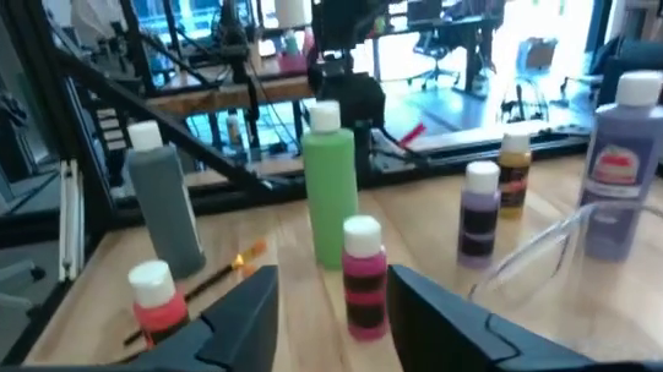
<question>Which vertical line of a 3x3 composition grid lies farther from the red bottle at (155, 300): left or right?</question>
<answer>right</answer>
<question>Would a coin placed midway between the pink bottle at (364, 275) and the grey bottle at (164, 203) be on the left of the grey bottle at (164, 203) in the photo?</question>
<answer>no</answer>
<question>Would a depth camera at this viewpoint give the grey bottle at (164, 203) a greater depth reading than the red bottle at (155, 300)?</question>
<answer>yes</answer>
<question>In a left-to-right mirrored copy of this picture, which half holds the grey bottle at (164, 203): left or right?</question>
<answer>right</answer>
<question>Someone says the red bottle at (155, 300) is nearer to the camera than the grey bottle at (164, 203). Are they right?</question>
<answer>yes</answer>
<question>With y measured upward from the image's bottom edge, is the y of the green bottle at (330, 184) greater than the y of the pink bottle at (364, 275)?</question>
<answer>yes</answer>
